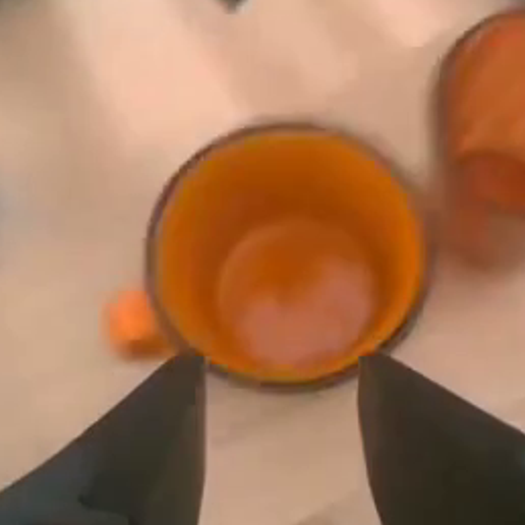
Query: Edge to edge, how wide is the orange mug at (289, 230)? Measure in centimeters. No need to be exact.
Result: 11 centimetres.
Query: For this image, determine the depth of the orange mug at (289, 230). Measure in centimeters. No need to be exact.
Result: 34 centimetres.
